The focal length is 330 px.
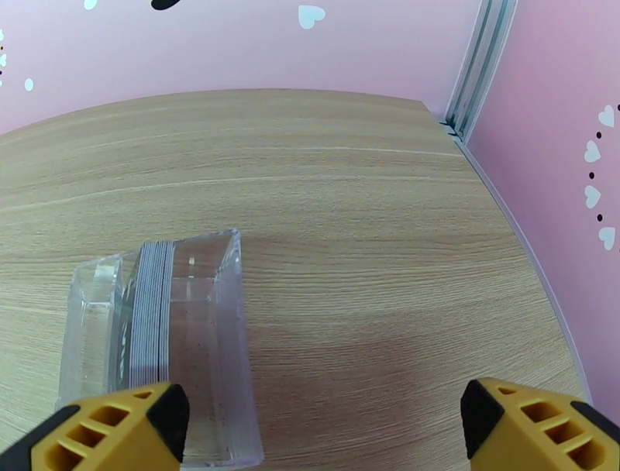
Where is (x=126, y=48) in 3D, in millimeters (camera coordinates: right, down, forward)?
(-255, -255, 302)

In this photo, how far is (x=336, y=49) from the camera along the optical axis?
0.366m

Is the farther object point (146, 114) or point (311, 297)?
point (146, 114)

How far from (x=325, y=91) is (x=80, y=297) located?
376mm

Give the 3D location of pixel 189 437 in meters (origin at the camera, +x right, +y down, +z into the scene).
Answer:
(-0.069, 0.101, 0.136)

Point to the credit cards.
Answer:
(150, 311)

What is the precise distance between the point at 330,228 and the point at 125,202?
6.79 inches

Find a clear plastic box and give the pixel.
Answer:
(208, 326)

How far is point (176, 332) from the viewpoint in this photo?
175mm

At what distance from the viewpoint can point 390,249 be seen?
0.784 feet

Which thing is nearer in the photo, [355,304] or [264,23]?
[355,304]

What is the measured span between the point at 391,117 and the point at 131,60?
13.99 inches

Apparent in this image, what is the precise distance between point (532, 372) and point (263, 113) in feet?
1.196

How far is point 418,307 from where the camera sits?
21.0cm

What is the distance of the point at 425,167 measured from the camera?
1.043 feet

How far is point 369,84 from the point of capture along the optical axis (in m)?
0.411

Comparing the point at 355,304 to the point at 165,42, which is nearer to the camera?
the point at 355,304

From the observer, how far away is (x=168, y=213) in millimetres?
233

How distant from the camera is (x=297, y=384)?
167 mm
